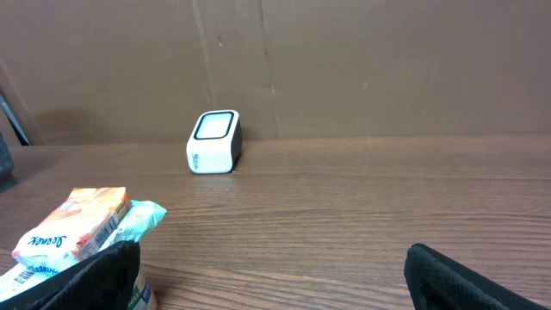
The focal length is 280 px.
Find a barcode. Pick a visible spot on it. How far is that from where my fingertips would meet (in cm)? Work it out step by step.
Where the fingertips would meet: at (272, 256), depth ≈ 9.5 cm
Barcode: at (109, 227), depth ≈ 23.3 cm
Forward = object depth − fingertip depth = 23.3 − 9.5 = 13.8 cm
Right of the fingertips ≈ -13.7 cm
Down from the fingertips ≈ 2.7 cm
Distance = √(forward² + right² + down²) = √(13.8² + (-13.7)² + 2.7²) = 19.6 cm
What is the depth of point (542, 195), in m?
0.368
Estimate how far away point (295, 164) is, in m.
0.534
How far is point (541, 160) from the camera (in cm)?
44.3
